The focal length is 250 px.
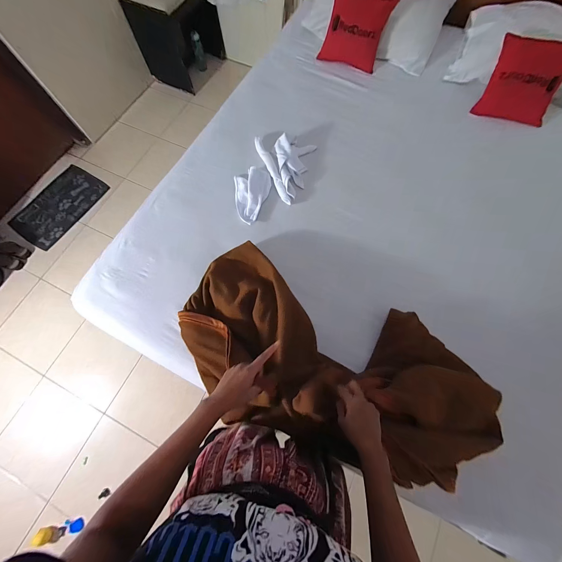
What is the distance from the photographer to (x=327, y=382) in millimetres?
523

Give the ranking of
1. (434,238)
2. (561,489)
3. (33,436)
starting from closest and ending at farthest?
(561,489), (434,238), (33,436)

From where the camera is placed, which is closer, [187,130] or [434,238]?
[434,238]

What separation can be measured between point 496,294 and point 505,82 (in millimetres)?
894

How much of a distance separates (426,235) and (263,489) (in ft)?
3.770

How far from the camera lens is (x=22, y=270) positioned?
1.551 m

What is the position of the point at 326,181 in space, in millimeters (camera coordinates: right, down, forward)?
(186, -403, 1019)

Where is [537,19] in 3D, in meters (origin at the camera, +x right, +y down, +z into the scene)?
(1.084, -1.106, 1.060)

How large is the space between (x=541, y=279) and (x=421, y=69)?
107.4 cm

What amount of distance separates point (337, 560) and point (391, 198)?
127.8 cm

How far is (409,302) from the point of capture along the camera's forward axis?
119.8 centimetres

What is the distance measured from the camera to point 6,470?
1.280 metres

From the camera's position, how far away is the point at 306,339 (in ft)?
2.149

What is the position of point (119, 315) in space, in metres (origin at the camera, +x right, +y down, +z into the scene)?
(-0.555, 0.120, 0.863)

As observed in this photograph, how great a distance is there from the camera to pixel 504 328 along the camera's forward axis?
848 millimetres

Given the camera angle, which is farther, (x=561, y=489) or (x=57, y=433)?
(x=57, y=433)

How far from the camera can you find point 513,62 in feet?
3.272

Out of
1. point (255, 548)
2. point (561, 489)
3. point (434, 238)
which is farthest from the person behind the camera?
point (434, 238)

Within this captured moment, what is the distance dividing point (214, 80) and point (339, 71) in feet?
4.225

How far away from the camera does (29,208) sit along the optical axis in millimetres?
1678

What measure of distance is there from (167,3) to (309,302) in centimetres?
200.7

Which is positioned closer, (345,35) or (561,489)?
(561,489)

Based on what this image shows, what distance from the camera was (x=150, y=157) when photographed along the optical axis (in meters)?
1.872
